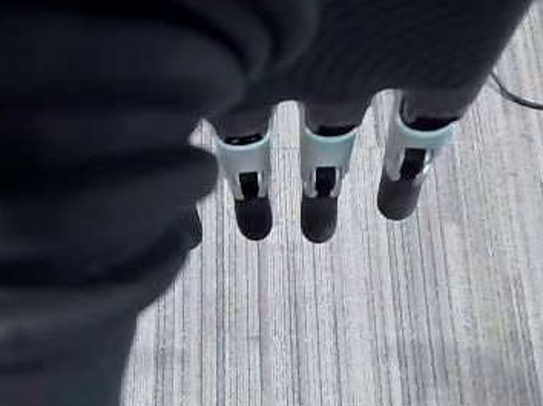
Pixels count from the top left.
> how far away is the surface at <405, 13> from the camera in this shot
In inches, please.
Maybe 3.3 in.
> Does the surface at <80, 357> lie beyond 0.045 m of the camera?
yes
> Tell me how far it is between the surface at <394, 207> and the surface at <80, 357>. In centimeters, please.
Best guess: 15.4 cm.
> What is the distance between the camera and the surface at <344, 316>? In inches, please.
It's about 24.2 in away.
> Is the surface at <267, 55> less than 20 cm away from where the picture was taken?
yes
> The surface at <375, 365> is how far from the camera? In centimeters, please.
Approximately 59.4 cm.
